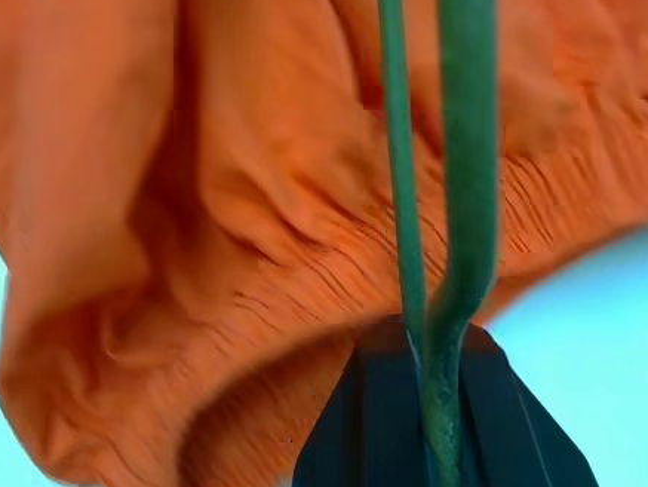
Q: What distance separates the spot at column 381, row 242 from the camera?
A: 9.8 cm.
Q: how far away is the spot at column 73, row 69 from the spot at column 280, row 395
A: 6.4 cm.
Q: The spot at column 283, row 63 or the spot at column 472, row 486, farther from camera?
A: The spot at column 283, row 63.
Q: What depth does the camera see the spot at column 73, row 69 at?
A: 9.8 cm.
